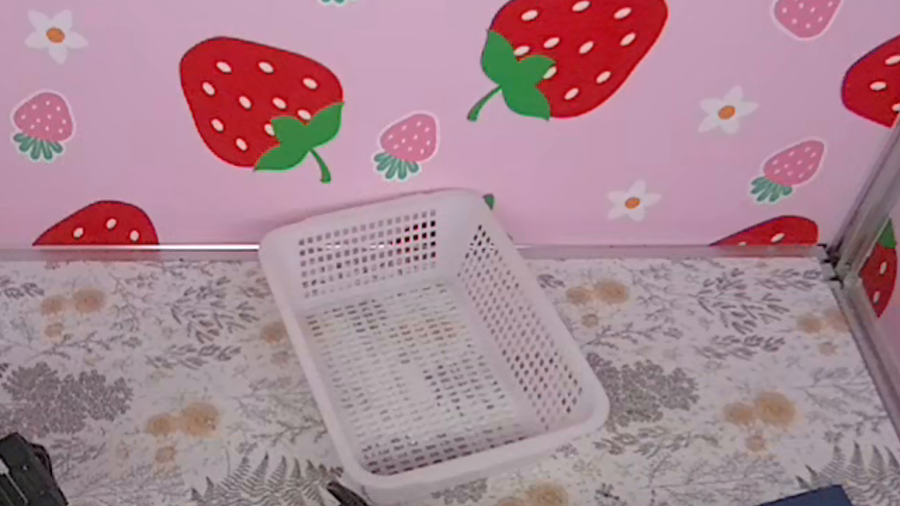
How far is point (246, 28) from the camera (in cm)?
105.9
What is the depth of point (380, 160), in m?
1.184
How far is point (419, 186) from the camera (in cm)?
119.6
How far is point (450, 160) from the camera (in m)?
1.185
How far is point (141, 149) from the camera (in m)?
1.179
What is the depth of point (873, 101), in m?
1.128
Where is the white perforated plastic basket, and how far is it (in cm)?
(431, 353), 113.8 cm
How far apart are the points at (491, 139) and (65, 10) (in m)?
0.481
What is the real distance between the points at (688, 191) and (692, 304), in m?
0.137
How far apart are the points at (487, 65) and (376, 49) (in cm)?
12.0
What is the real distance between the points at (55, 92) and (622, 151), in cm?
63.9
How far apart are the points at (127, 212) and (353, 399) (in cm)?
37.9
